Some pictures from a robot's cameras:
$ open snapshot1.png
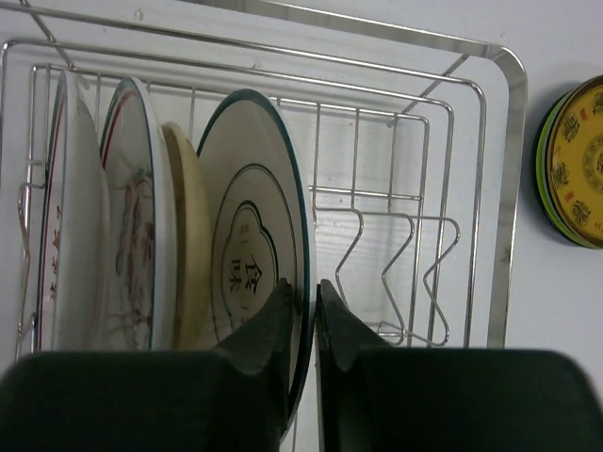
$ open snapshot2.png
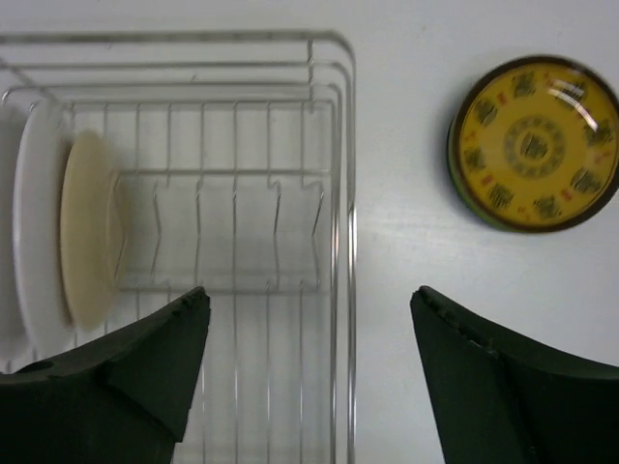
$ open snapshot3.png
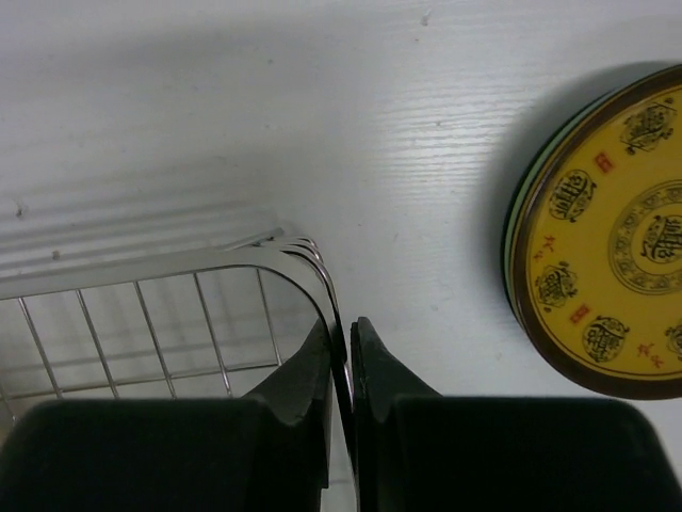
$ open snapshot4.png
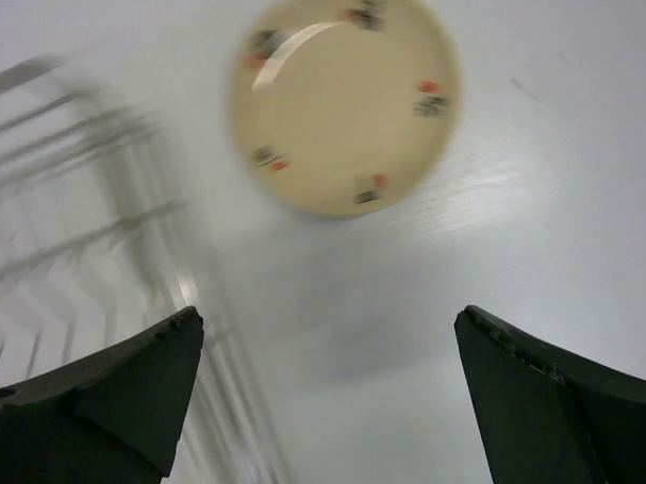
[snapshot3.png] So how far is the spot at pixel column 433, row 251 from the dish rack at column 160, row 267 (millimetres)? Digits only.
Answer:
143
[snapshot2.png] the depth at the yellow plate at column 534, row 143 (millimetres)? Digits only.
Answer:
328
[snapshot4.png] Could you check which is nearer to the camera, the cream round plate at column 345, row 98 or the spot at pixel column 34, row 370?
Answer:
cream round plate at column 345, row 98
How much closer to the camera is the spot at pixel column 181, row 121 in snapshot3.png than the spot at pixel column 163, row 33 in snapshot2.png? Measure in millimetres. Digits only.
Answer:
162
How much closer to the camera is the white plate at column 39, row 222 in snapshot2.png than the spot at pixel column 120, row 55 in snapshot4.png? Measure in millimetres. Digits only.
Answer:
119
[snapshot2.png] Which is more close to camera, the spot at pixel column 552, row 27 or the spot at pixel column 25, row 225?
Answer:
spot at pixel column 25, row 225
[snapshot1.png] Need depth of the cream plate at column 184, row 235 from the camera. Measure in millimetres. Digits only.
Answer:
146
